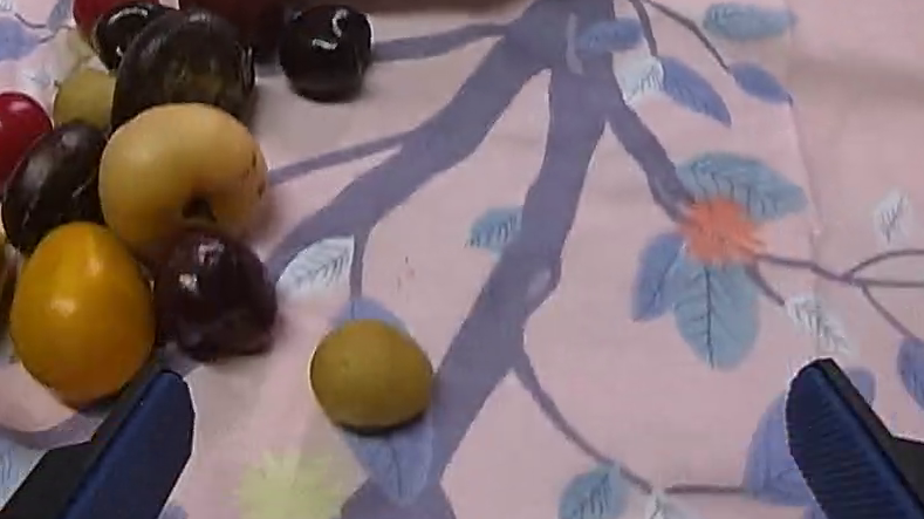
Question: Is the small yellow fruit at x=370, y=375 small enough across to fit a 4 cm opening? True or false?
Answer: True.

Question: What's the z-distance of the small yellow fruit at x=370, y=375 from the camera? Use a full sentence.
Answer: The camera sees the small yellow fruit at x=370, y=375 at a depth of 6.0 in.

